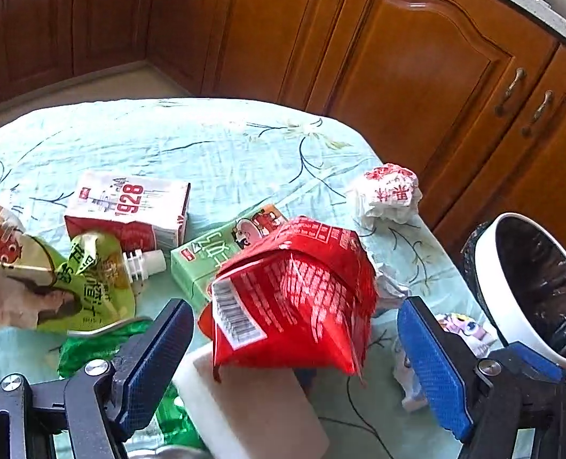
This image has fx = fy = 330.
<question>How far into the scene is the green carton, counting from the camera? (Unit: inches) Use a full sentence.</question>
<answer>From where the picture was taken, the green carton is about 7.5 inches away.</answer>
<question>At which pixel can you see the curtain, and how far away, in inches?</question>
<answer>I can't find the curtain in this picture.</answer>
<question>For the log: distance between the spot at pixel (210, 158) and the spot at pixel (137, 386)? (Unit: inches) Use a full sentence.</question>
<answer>Taking depth into account, the spot at pixel (210, 158) and the spot at pixel (137, 386) are 9.7 inches apart.</answer>
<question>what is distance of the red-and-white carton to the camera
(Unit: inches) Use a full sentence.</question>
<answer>Looking through the camera, the red-and-white carton is about 7.9 inches away.</answer>
